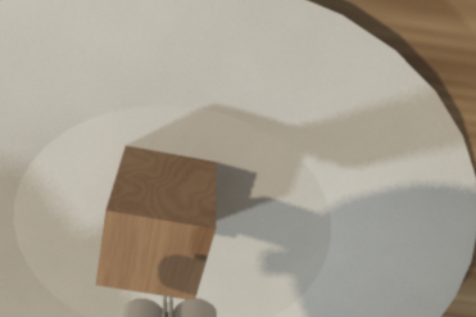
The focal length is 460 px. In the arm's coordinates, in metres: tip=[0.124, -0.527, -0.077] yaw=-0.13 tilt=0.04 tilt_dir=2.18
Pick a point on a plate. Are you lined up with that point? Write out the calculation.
Plate: pixel (185, 78)
Spot straight below the gripper: (174, 266)
Offset right in the image ≈ 0.003 m
Offset up in the image ≈ 0.044 m
Image right, in the arm's axes = (cos(yaw), sin(yaw)) = (cos(-0.13), sin(-0.13)) = (0.992, -0.130)
Image up, in the arm's axes = (-sin(yaw), cos(yaw)) = (0.130, 0.992)
Move = offset right · image right + offset up · image up = 0.003 · (0.992, -0.130) + 0.044 · (0.130, 0.992) = (0.009, 0.043) m
Target = tip + move = (0.124, -0.527) + (0.009, 0.043) = (0.133, -0.484) m
Length of the move = √(0.009² + 0.043²) = 0.044 m
Lined up (within 0.02 m)? 0.044 ≥ 0.02, so no
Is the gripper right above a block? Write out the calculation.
Block: pixel (158, 223)
Spot straight below the gripper: (174, 266)
Offset right in the image ≈ -0.003 m
Offset up in the image ≈ 0.015 m
Image right, in the arm's axes = (cos(yaw), sin(yaw)) = (cos(-0.13), sin(-0.13)) = (0.992, -0.130)
Image up, in the arm's axes = (-sin(yaw), cos(yaw)) = (0.130, 0.992)
Move = offset right · image right + offset up · image up = -0.003 · (0.992, -0.130) + 0.015 · (0.130, 0.992) = (-0.001, 0.015) m
Target = tip + move = (0.124, -0.527) + (-0.001, 0.015) = (0.123, -0.512) m
Length of the move = √((-0.001)² + 0.015²) = 0.015 m
Lined up (within 0.02 m)? 0.015 < 0.02, so yes
